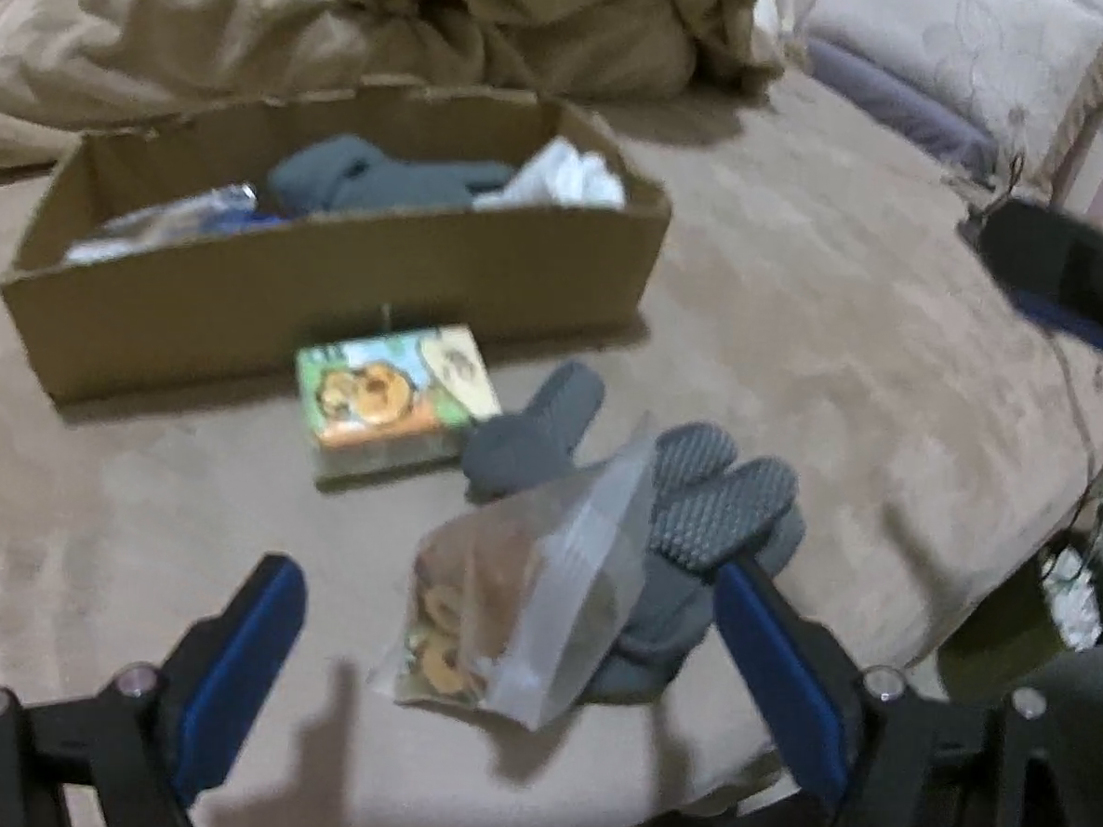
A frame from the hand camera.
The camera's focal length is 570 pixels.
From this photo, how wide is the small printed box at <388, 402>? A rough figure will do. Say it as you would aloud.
sixty-two millimetres

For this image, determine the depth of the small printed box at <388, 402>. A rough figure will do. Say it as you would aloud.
one hundred eighty millimetres

